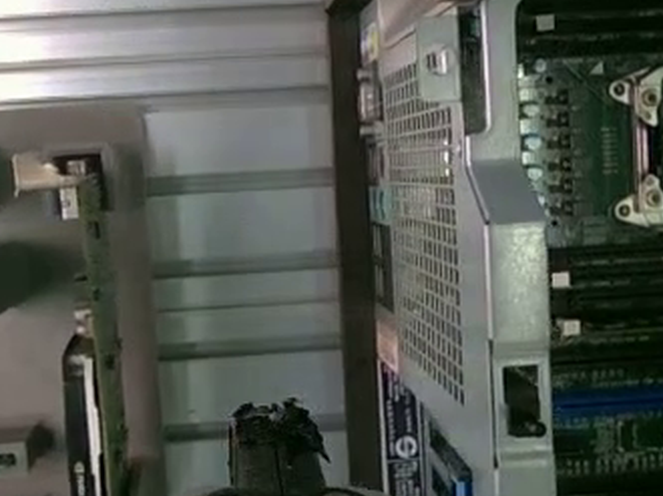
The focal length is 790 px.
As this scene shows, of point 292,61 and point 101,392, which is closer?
point 101,392

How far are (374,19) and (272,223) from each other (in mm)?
107

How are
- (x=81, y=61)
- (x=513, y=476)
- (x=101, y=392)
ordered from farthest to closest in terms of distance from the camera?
(x=81, y=61) → (x=101, y=392) → (x=513, y=476)

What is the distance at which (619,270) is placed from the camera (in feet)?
1.26

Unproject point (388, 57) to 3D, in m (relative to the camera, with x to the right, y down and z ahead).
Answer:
(0.022, -0.076, 0.316)

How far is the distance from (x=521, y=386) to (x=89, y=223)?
164 millimetres

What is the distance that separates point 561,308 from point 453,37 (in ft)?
0.59

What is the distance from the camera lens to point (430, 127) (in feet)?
0.87

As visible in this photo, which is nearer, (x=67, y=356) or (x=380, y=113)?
(x=67, y=356)

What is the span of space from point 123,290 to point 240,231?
6.2 cm

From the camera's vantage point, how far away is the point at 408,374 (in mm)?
320

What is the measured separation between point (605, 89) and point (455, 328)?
0.590ft

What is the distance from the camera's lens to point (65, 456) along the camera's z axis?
369 mm

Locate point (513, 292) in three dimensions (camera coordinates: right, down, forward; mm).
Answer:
(48, 12, 222)

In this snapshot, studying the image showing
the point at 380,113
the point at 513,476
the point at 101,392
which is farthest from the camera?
the point at 380,113

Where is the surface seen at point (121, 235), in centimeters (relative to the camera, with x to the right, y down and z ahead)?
(-9.9, -0.6, 36.5)

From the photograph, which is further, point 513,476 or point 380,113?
point 380,113

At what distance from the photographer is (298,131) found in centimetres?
37.7

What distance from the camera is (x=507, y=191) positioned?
8.92 inches

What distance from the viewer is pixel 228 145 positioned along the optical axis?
0.37 metres

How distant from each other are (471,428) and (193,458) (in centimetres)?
18.2

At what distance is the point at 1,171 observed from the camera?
1.159 feet

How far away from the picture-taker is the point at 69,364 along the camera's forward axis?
295 millimetres
